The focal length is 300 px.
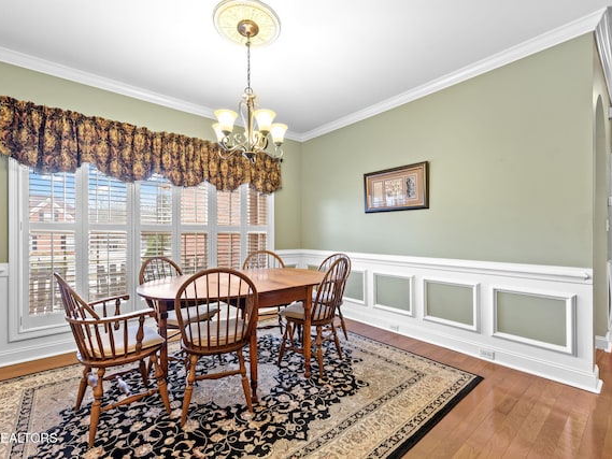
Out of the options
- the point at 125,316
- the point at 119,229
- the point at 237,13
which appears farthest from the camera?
the point at 119,229

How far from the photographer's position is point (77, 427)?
71.7 inches

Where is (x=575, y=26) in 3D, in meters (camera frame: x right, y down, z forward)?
(2.02, -1.52, 2.28)

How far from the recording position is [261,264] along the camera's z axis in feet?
14.0

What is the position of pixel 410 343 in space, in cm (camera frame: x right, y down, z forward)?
(109, 119, 317)

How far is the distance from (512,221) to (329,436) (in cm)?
229

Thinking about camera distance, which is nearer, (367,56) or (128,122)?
(367,56)

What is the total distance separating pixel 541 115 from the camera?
2.50 m

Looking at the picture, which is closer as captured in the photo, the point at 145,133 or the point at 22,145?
the point at 22,145

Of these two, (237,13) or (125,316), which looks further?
(237,13)

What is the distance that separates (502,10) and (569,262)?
1.95m

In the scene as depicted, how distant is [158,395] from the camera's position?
2.16 metres

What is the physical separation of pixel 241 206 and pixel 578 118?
359 centimetres

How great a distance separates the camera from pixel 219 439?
5.64 feet

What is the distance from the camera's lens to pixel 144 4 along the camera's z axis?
2.09m

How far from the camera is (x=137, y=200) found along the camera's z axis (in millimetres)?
3367

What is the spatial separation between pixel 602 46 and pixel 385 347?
3.15 m

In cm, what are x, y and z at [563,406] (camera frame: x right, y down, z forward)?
(173, 119, 204)

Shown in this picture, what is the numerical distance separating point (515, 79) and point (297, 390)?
124 inches

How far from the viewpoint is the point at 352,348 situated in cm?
300

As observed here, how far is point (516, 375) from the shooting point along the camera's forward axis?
2476mm

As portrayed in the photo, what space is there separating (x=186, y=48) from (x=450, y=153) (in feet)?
8.72

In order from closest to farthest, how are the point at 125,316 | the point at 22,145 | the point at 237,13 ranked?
the point at 125,316 < the point at 237,13 < the point at 22,145
